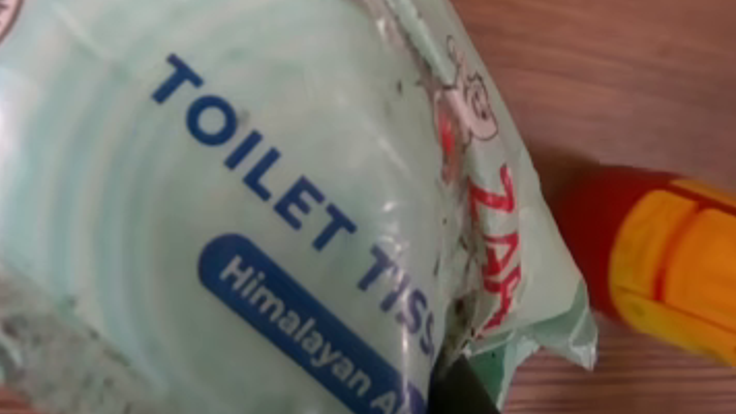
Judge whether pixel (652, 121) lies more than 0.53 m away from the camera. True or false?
False.

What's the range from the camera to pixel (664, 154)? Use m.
Around 0.300 m.

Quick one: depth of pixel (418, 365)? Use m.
Around 0.067 m.

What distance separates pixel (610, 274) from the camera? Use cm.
Around 24.2 cm.

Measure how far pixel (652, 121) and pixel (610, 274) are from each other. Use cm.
Around 9.0 cm.

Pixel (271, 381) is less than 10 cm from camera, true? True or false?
True.

